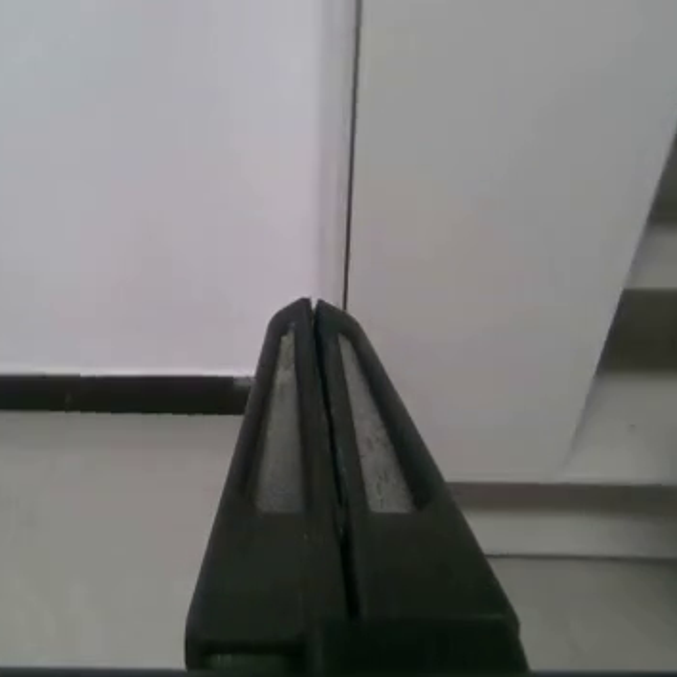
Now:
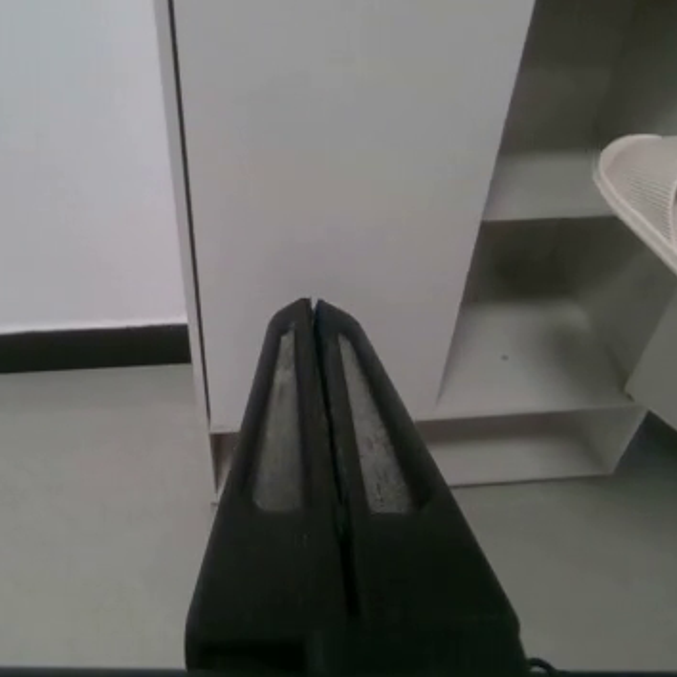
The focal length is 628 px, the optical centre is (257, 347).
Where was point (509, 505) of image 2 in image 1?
[634, 583]
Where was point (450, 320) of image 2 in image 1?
[585, 383]
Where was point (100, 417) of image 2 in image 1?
[220, 460]
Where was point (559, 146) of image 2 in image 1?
out of view
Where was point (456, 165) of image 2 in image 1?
[603, 234]
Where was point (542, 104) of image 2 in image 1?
[675, 180]
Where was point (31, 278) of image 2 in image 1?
[169, 325]
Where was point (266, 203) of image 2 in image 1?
[419, 263]
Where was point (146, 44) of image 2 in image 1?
[298, 120]
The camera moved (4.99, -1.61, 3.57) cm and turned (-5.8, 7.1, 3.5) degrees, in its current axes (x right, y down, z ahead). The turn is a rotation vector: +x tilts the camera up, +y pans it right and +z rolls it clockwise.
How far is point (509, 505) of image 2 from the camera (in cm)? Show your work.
Match in image 1: (634, 583)
Lens distortion: too large to triangulate
Depth ~ 66.9 cm
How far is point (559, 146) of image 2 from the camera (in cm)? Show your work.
Match in image 1: out of view, so can't triangulate
Depth ~ 59.7 cm
